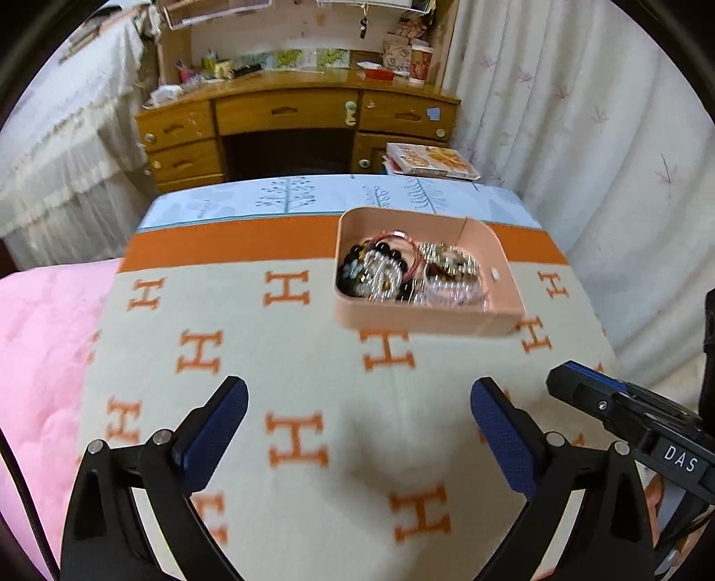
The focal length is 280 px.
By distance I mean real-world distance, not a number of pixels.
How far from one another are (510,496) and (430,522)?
0.250ft

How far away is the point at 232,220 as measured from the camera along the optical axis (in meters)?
0.327

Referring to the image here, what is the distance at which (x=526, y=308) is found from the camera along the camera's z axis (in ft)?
0.924

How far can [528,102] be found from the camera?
1.468 ft

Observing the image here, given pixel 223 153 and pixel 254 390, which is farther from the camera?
pixel 223 153

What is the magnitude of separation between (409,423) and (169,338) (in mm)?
236

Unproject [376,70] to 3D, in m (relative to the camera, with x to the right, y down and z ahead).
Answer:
(0.075, -0.875, 0.758)

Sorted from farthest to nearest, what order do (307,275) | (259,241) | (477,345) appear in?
(259,241)
(307,275)
(477,345)

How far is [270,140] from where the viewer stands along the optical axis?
36.32 inches

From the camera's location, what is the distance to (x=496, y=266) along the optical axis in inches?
10.63

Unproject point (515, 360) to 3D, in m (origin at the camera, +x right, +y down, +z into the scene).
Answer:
(0.162, 0.058, 0.242)

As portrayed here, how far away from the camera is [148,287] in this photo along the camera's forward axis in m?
0.255

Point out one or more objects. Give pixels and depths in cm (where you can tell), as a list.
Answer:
- wooden desk [291,111]: 72.7 cm
- blanket [291,357]: 22.9 cm
- pink open box [428,320]: 23.0 cm
- flat printed carton [433,161]: 68.2 cm
- pink quilt [40,357]

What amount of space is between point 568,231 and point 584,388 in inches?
20.32

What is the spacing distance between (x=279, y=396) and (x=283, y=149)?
1117mm

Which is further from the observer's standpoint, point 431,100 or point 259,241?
point 431,100

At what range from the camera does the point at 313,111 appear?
0.736m

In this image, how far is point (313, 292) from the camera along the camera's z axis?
0.884 feet
